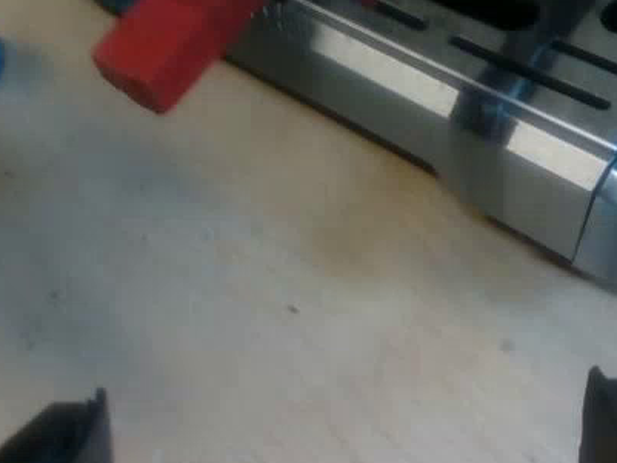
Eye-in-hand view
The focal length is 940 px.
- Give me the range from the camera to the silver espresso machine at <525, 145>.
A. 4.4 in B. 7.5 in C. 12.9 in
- C. 12.9 in
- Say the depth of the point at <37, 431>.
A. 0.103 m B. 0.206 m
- A. 0.103 m
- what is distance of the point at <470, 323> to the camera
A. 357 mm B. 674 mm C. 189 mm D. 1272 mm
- A. 357 mm
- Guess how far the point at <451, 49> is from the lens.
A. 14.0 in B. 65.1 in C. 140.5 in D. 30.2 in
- A. 14.0 in
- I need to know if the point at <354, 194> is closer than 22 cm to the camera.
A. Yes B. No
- B. No
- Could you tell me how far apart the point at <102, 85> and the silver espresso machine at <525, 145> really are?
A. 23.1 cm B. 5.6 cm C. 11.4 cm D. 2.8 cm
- A. 23.1 cm
